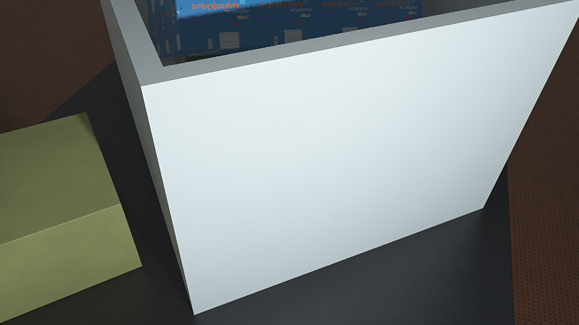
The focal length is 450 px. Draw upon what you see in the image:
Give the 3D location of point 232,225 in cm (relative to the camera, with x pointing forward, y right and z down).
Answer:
(30.9, -3.9, 4.3)

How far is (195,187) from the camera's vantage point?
0.888 feet

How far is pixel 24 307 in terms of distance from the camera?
356 mm

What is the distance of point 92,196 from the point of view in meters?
0.34

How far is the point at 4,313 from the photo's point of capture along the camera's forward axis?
34.9cm

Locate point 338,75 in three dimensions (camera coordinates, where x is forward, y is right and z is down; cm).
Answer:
(25.9, 2.8, -5.0)

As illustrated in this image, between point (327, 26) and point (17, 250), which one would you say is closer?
point (17, 250)

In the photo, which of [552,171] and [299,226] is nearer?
[299,226]

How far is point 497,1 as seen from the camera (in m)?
0.36

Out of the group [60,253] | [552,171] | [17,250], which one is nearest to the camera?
[17,250]

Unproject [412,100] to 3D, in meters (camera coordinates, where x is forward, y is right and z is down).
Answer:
(0.301, 0.083, -0.041)

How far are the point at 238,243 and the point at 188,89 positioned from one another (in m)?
0.14

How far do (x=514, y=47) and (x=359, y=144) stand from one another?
0.415 ft

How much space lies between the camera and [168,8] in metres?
0.34

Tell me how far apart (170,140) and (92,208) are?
0.437 ft

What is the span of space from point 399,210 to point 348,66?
0.578ft

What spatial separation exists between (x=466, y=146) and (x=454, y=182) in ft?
0.14

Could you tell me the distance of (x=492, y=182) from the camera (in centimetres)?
42.9

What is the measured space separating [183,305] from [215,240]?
0.09 m

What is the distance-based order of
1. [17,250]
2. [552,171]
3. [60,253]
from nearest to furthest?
[17,250]
[60,253]
[552,171]

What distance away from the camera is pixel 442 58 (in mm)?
286

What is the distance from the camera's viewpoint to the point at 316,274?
395 millimetres
